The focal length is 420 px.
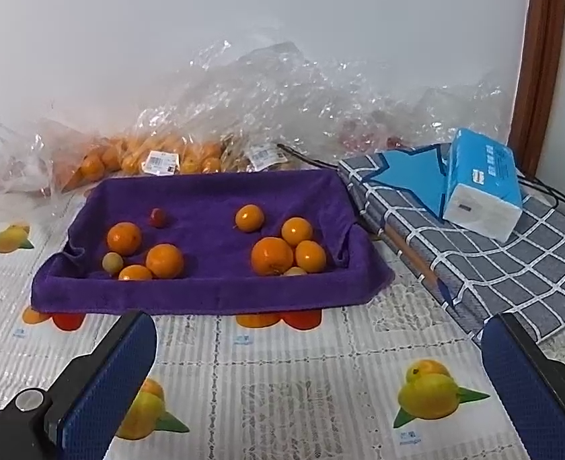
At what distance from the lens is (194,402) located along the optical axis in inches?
12.53

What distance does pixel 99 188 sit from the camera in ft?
1.728

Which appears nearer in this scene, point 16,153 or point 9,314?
point 9,314

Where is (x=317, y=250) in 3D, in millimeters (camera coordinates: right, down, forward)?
(36, 21, 423)

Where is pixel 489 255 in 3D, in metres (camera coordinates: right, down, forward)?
(0.227, 0.031, 0.419)

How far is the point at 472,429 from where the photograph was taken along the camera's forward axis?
0.904 feet

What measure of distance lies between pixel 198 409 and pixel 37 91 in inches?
24.59

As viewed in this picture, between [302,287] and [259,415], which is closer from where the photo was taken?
[259,415]

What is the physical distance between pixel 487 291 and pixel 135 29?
619 mm

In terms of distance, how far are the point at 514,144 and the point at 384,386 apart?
593 mm

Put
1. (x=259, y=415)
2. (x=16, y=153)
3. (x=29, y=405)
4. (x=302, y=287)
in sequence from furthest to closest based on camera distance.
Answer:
(x=16, y=153) → (x=302, y=287) → (x=259, y=415) → (x=29, y=405)

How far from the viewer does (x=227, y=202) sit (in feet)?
1.786

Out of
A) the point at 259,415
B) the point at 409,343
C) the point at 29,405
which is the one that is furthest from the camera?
the point at 409,343

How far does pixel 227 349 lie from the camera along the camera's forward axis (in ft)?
1.190

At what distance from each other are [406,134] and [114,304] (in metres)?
0.496

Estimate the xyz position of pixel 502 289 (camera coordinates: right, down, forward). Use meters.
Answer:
(0.215, 0.062, 0.365)

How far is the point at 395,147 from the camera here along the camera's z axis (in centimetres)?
59.3

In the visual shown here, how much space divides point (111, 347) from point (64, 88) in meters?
0.692

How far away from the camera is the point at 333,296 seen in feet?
1.278

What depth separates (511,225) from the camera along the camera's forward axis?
0.428m

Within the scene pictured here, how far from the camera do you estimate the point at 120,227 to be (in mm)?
454

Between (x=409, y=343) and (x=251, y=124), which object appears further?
(x=251, y=124)

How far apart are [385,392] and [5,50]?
782 mm
